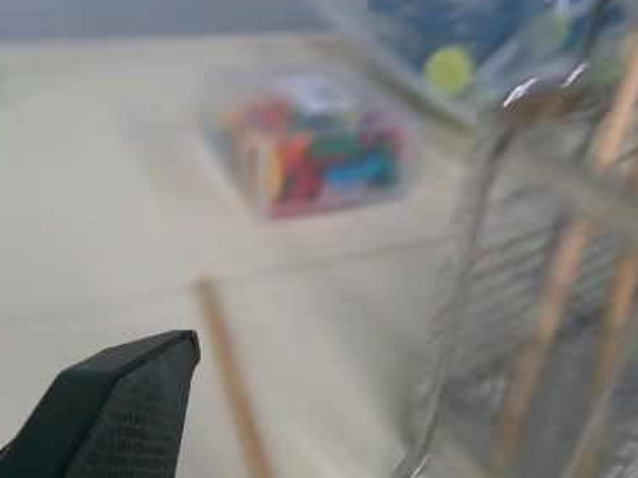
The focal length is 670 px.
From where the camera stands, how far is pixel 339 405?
276mm

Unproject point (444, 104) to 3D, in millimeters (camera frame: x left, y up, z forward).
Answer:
(-92, 98, 501)

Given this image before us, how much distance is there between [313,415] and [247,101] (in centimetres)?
24.2

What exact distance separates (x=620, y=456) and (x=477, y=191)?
0.271 ft

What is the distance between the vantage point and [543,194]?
0.553ft

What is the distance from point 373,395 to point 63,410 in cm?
22.3

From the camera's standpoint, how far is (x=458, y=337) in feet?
0.71

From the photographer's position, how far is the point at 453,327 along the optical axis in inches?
8.38

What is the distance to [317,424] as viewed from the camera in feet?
0.88

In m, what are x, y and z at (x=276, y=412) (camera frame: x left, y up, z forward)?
(0.017, -0.071, 0.270)

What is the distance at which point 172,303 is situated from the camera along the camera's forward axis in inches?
12.81

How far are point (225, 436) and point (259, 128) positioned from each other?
0.21 m

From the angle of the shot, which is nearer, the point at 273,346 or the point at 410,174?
the point at 273,346

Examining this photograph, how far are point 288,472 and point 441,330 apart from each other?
8.3 cm

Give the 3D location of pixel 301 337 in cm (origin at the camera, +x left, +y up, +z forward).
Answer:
(0.8, -4.6, 31.0)

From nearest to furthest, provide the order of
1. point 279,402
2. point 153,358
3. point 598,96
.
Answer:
point 153,358
point 598,96
point 279,402

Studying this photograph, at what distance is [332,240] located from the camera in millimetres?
386

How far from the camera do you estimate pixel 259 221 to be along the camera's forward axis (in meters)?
0.40

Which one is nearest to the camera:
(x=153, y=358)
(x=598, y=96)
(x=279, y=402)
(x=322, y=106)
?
(x=153, y=358)

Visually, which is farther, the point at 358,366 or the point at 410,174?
the point at 410,174

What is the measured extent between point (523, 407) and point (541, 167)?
8.5 cm

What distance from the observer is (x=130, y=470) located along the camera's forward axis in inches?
2.94

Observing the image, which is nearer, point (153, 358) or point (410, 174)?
point (153, 358)
